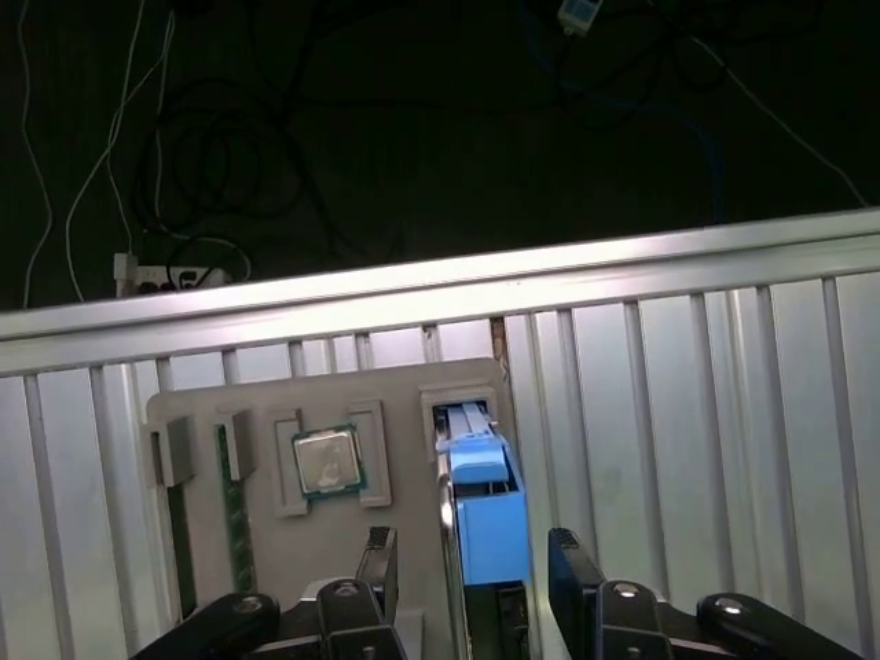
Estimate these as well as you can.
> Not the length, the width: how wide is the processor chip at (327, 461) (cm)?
About 3.5 cm
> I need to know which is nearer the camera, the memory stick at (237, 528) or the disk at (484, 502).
The disk
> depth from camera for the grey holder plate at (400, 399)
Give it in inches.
About 12.3 in
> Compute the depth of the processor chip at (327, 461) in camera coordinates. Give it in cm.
About 30.2 cm
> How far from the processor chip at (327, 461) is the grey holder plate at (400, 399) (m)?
About 0.053 m
